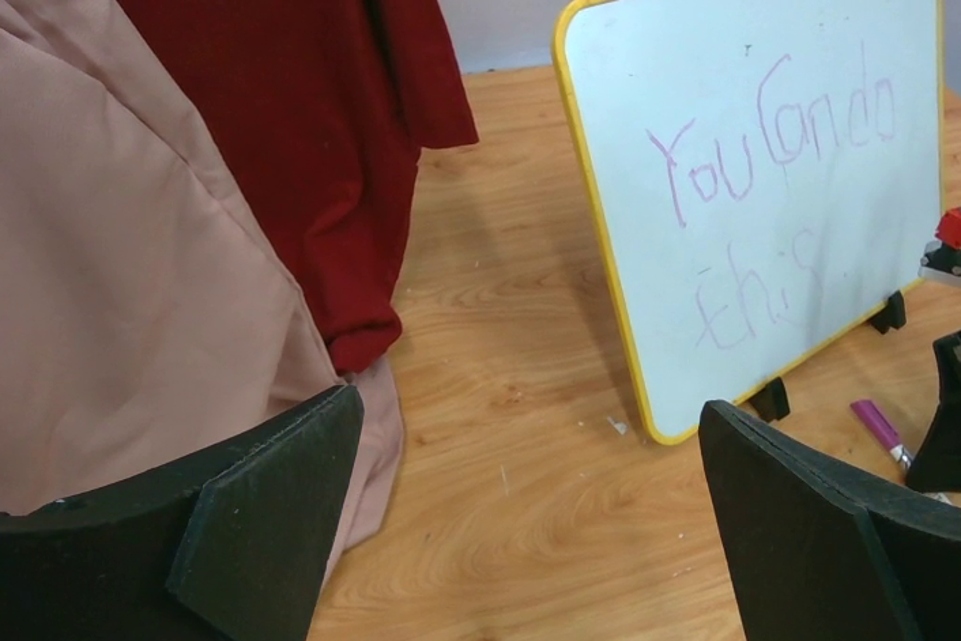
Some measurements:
> How far to go forward till I'm level with the marker? Report lengths in centimeters.
16.7 centimeters
> Determine how far the end effector tips are from the whiteboard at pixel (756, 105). Report lengths in centimeters.
31.3 centimeters
> By how much, and which way, is the marker off to the side of the gripper? Report lengths in centimeters.
right by 25.3 centimeters
